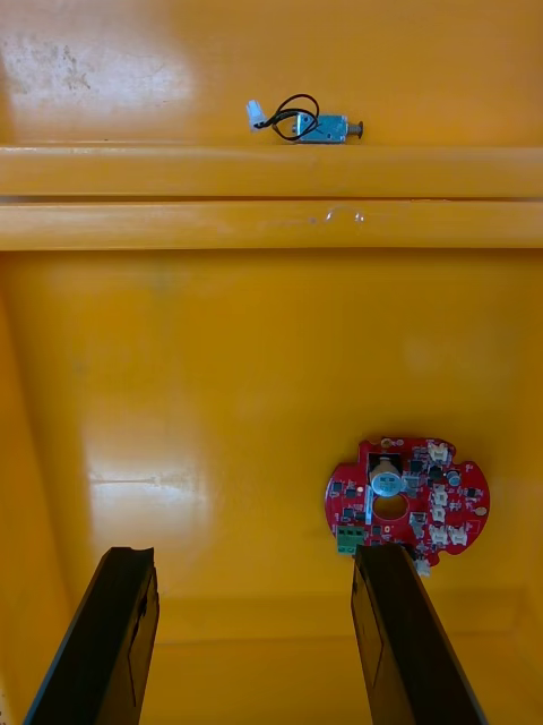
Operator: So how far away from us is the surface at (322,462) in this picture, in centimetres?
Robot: I'd say 25 cm.
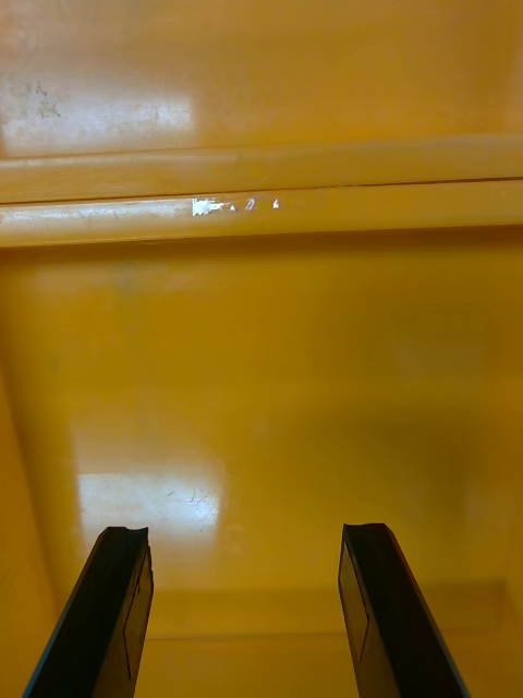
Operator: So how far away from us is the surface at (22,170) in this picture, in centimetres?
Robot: I'd say 15 cm.
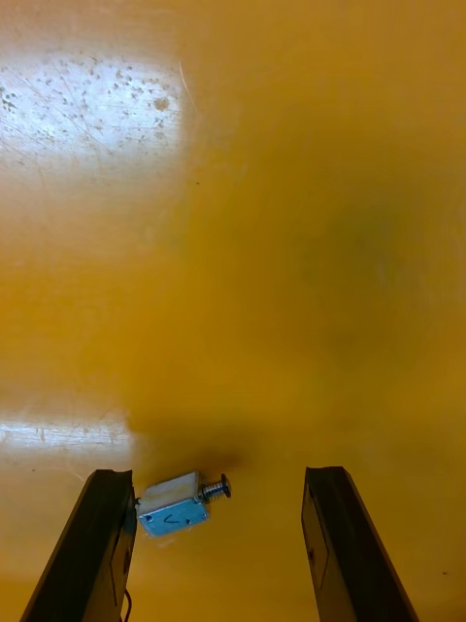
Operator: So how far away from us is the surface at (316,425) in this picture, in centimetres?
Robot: I'd say 12 cm.
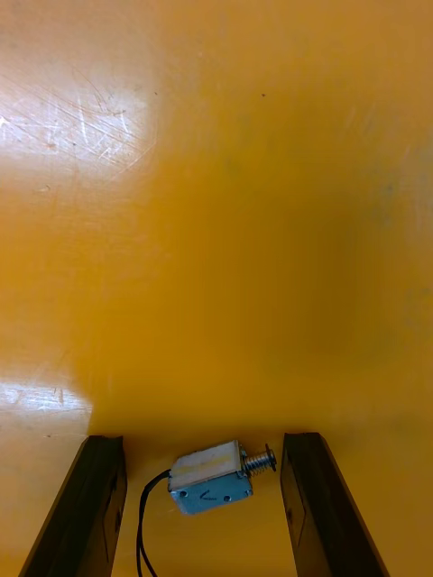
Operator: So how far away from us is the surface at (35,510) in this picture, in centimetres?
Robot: I'd say 11 cm.
